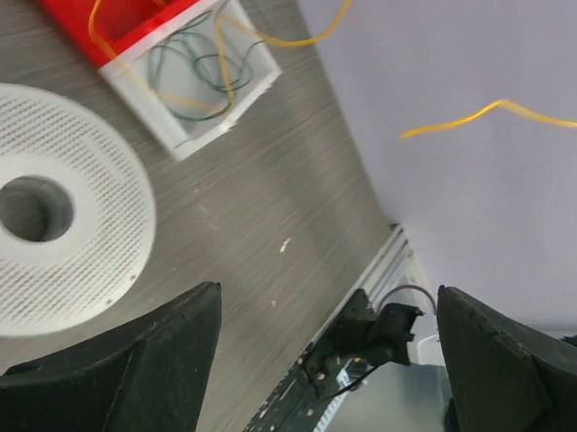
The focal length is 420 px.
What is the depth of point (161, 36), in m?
0.423
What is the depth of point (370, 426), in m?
0.757
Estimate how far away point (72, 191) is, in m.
0.355
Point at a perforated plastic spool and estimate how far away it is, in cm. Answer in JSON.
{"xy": [10, 286], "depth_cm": 31.4}
